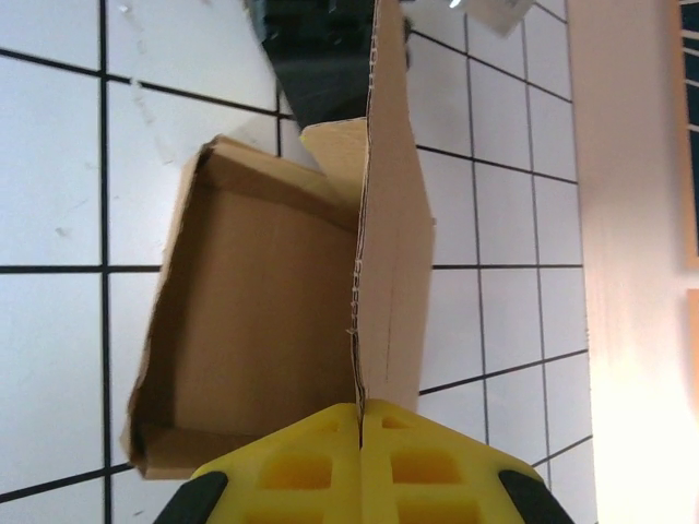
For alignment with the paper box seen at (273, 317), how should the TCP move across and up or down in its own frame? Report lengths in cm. left 4.9 centimeters, down 7.5 centimeters
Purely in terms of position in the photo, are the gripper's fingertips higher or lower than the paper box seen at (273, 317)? lower
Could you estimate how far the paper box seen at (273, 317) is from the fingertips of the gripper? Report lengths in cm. approx 18.1 centimeters
